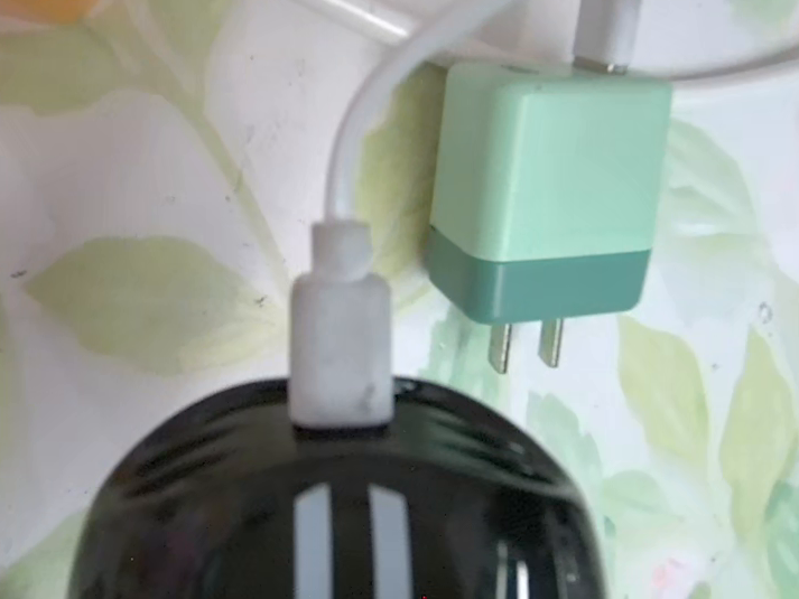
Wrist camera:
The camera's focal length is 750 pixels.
The green adapter at x=547, y=190 measures 1.7 in across.
